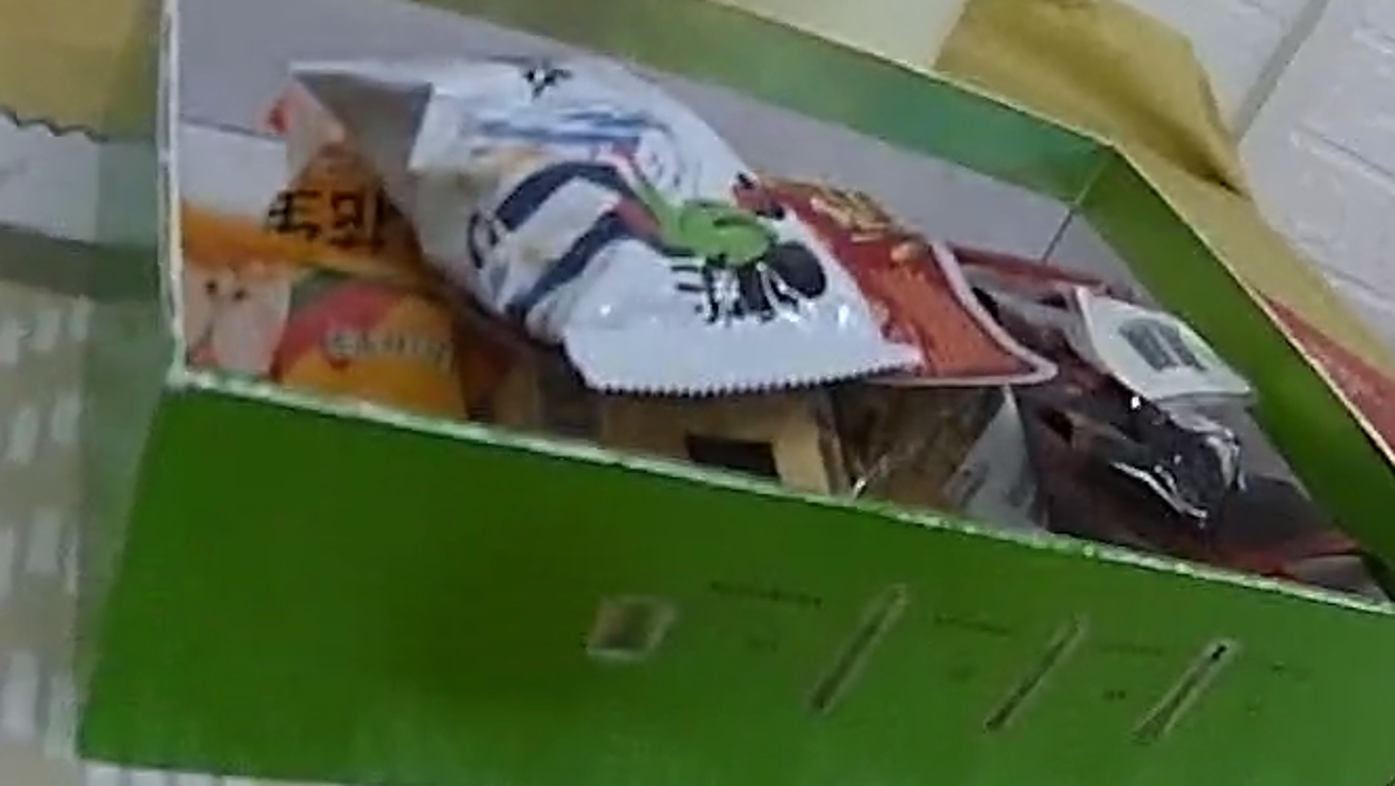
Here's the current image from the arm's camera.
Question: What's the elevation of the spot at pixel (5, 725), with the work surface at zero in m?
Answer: 0.00

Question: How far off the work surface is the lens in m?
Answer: 0.18

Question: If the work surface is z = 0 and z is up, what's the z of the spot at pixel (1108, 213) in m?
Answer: 0.05

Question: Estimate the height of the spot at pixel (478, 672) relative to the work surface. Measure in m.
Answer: 0.03

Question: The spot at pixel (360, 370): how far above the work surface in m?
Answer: 0.03

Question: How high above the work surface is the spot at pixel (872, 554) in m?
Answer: 0.06

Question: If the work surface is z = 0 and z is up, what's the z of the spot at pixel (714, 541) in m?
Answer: 0.06

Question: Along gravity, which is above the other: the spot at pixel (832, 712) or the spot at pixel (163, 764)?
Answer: spot at pixel (832, 712)

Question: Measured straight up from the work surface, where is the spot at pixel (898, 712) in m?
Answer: 0.03

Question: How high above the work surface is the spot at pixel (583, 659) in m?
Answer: 0.03

